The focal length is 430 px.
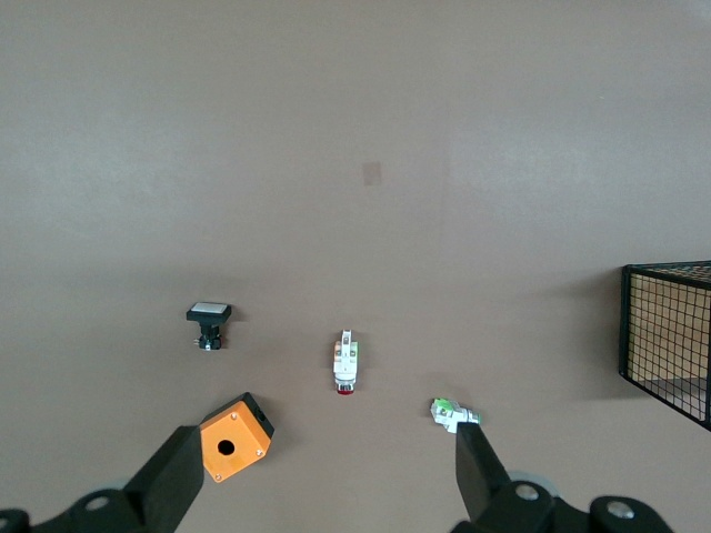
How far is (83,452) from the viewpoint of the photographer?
2.028 ft

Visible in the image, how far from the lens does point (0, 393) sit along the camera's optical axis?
23.81 inches

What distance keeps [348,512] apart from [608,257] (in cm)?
51.7

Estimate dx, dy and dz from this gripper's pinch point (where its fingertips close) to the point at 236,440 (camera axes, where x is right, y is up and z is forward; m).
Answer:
(-0.146, -0.153, 0.380)

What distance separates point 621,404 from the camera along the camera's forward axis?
0.605 m

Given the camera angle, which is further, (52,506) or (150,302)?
(52,506)

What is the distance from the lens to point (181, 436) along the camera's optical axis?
0.139 m

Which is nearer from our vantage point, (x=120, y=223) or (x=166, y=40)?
(x=166, y=40)

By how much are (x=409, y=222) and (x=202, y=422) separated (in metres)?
0.399

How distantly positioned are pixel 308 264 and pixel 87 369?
34.7cm

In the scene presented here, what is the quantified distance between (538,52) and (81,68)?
57.6 cm

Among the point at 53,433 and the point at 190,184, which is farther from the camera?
the point at 53,433

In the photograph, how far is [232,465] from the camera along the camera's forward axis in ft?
1.806

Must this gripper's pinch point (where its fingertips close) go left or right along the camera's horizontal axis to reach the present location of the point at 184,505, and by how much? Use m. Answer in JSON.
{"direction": "left", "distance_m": 0.045}

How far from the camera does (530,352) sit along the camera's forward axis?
595 mm

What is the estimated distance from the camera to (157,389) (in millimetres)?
604

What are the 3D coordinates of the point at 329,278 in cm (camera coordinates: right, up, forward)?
(-4.0, -0.9, 58.0)

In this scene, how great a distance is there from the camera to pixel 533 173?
1.832 ft

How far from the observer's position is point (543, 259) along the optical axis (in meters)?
0.575

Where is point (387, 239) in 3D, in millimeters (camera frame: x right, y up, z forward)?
(37, 42, 572)

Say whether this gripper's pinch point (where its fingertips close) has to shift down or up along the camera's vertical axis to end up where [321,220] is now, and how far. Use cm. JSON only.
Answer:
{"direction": "up", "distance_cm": 12.9}

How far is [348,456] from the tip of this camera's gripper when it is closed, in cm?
50.0

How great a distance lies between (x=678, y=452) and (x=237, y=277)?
675 millimetres

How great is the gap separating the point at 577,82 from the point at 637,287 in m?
0.274

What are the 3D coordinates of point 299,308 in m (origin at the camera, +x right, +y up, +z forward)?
(-0.081, -0.050, 0.586)
